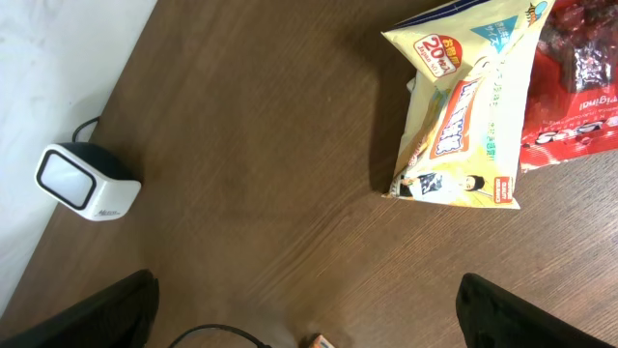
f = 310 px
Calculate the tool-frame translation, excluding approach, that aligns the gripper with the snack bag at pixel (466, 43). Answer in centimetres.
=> 12.3 cm to the right, 6.3 cm up
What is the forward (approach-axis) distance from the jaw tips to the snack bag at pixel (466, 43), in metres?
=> about 0.190 m
